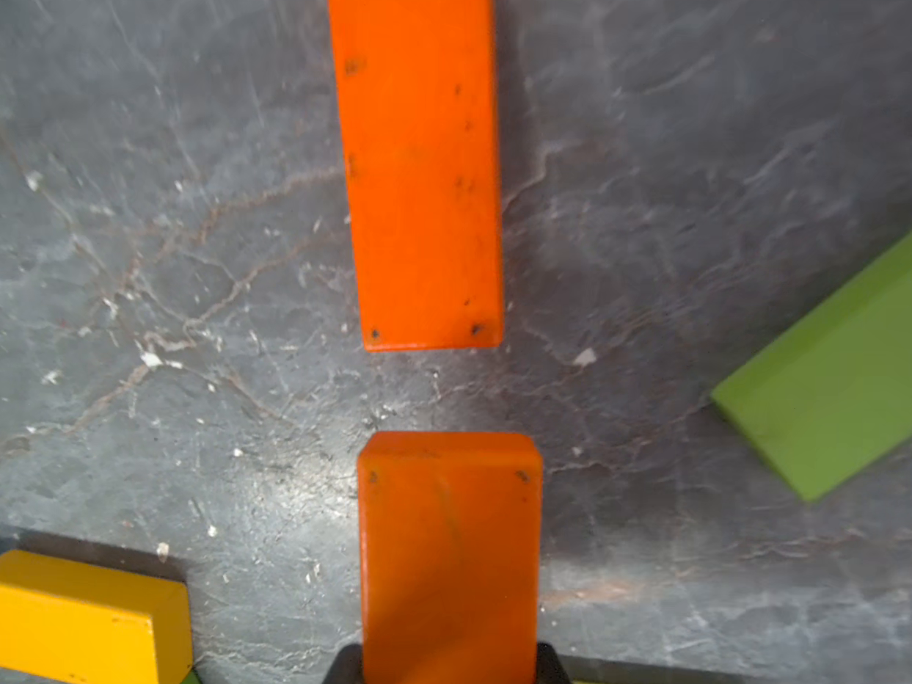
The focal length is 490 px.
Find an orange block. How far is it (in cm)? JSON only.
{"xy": [412, 27], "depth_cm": 9.0}
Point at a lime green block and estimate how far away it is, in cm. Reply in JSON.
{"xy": [867, 364], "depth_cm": 9.1}
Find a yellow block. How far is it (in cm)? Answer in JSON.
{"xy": [79, 624], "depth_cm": 14.0}
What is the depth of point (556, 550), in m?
0.125
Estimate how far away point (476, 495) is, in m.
0.085
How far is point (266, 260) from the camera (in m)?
0.119
